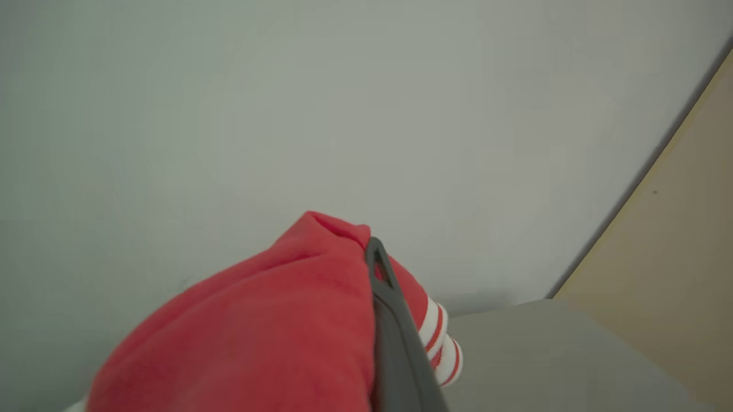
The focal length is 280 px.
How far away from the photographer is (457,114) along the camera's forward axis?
34.1 centimetres

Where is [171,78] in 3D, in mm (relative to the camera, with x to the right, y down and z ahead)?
(-156, -122, 221)

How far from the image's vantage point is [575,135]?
443mm

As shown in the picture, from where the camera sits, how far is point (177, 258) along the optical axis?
0.298 metres

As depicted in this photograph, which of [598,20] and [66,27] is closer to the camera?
[66,27]

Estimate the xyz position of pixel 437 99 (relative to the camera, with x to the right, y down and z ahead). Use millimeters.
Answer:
(83, -149, 320)

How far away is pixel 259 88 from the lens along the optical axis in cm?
24.9

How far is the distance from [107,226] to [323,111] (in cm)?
23.2

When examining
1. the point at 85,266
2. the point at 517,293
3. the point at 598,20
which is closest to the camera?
the point at 85,266

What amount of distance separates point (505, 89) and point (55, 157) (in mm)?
466

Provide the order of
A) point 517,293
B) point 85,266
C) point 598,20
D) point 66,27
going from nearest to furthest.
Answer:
1. point 66,27
2. point 85,266
3. point 598,20
4. point 517,293

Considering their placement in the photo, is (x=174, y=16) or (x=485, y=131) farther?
(x=485, y=131)

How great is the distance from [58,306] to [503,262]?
2.149 ft

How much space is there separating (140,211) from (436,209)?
13.75 inches

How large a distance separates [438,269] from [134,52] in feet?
1.513

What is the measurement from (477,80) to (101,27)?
353 mm

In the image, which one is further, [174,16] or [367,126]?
[367,126]

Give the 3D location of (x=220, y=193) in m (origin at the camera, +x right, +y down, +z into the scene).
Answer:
(-0.146, -0.035, 0.281)

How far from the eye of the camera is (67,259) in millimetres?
254

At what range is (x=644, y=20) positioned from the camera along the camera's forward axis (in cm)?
38.6

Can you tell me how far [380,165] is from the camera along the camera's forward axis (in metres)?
0.336

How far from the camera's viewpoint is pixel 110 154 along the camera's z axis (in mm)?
229

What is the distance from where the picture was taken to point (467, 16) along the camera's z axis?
0.936 ft
